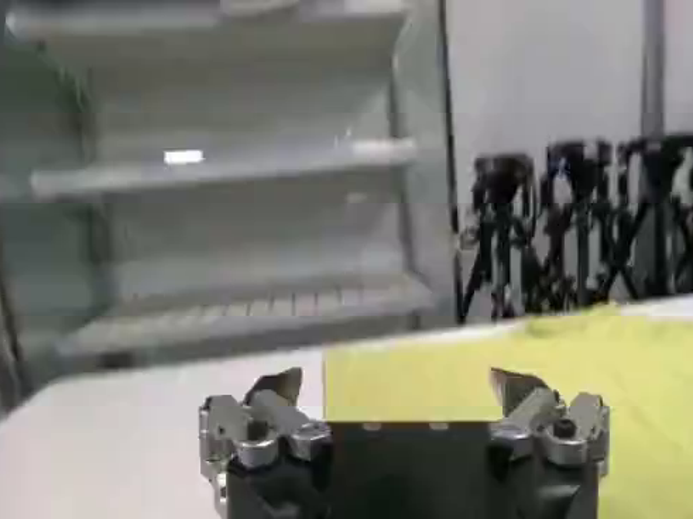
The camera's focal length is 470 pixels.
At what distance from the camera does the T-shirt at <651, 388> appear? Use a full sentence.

The T-shirt at <651, 388> has a depth from the camera of 0.45 metres.

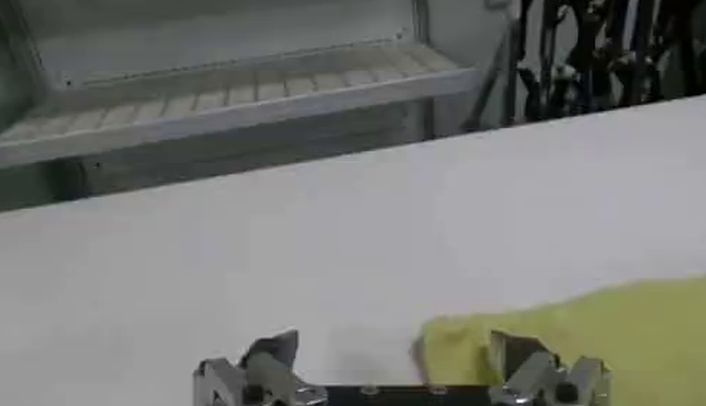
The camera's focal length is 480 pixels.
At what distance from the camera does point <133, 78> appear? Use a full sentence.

Point <133, 78> has a depth from the camera of 1.15 metres.

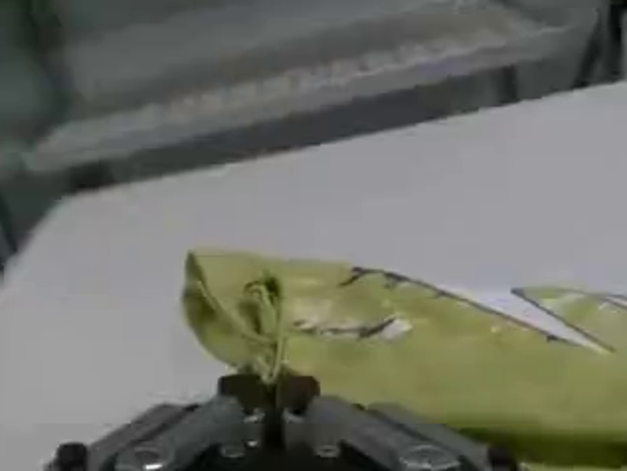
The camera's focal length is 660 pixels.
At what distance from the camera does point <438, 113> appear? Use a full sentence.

Point <438, 113> has a depth from the camera of 1.45 metres.

